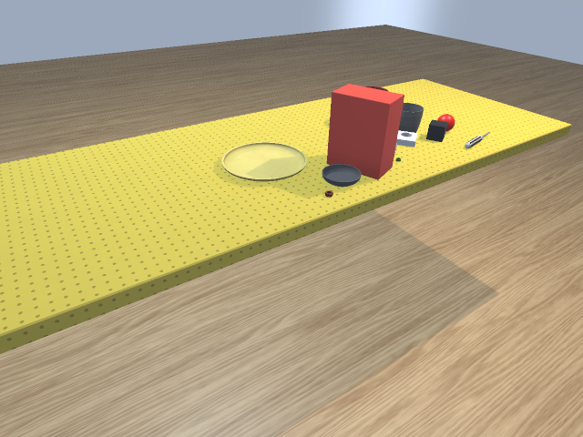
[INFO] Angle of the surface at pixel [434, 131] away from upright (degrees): 0 degrees
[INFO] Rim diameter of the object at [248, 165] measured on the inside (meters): 0.168 m
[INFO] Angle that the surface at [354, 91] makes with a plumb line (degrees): 89 degrees
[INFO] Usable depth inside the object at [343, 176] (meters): 0.013 m
